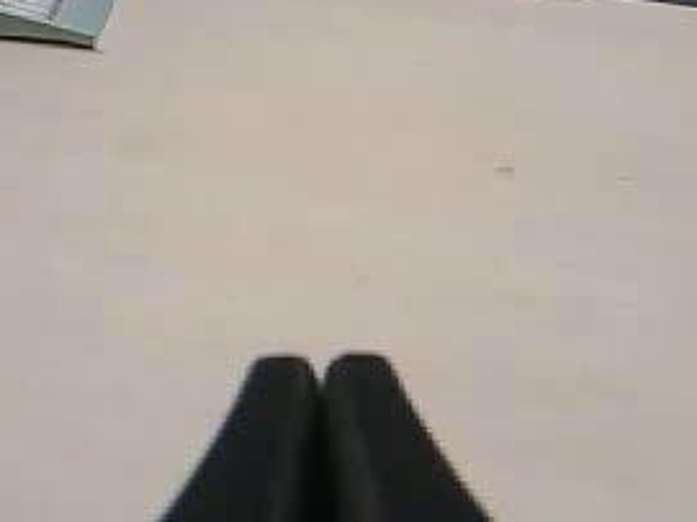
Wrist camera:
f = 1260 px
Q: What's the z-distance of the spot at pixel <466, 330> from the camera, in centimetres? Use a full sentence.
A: The spot at pixel <466, 330> appears at a camera distance of 43.7 cm.
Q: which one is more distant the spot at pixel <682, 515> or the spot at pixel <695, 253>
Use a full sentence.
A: As for the spot at pixel <682, 515> and the spot at pixel <695, 253>, the farther away is the spot at pixel <695, 253>.
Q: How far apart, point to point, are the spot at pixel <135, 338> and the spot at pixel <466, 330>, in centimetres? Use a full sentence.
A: The straight-line distance between the spot at pixel <135, 338> and the spot at pixel <466, 330> is 11.2 cm.
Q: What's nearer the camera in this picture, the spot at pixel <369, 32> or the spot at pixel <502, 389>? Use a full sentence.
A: Checking the spot at pixel <369, 32> against the spot at pixel <502, 389>, the one with less depth is the spot at pixel <502, 389>.
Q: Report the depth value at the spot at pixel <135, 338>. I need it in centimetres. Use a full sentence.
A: The z-distance from the camera to the spot at pixel <135, 338> is 42.3 cm.
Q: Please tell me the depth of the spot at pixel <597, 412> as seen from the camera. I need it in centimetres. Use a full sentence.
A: The camera is separated from the spot at pixel <597, 412> by 41.0 cm.
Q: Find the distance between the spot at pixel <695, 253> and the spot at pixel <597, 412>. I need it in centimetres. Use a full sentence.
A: In the real scene, the spot at pixel <695, 253> and the spot at pixel <597, 412> are separated by 10.3 cm, point to point.
